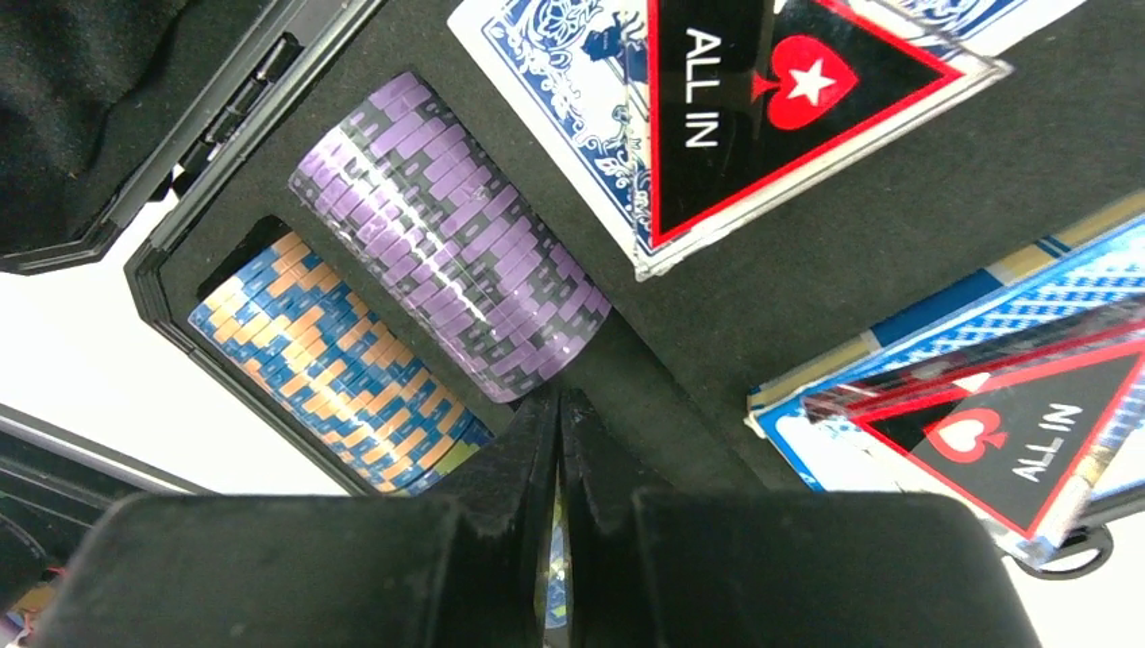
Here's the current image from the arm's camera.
**Question:** narrower than 5cm, the purple chip roll located at (403, 185)?
**Answer:** yep

**Question:** Please estimate the real-world length of the purple chip roll located at (403, 185), taking its longest visible dimension.
**Answer:** 6.7cm

